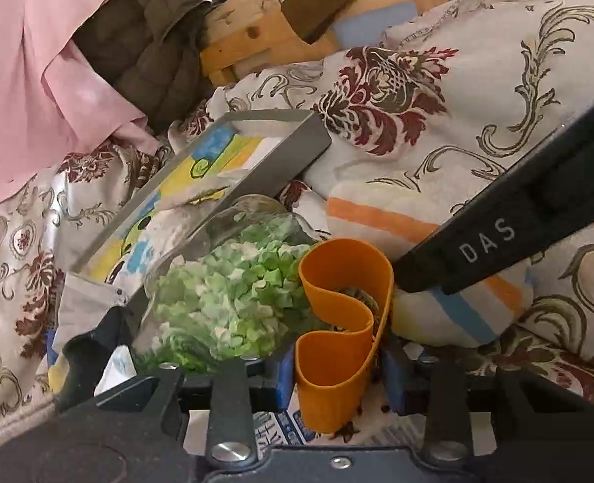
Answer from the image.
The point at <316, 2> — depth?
Approximately 0.436m
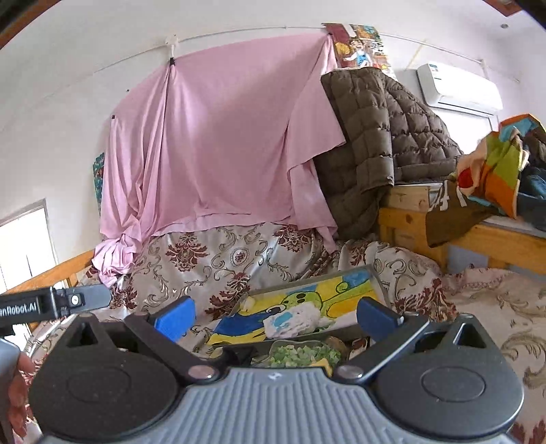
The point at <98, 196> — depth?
Approximately 1.145m
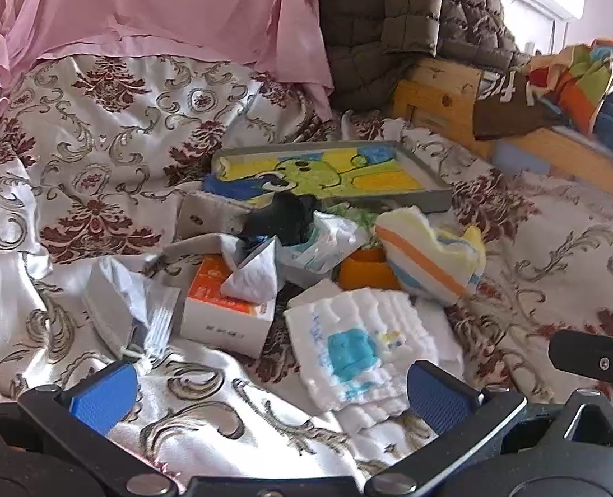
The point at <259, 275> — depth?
Approximately 0.351m
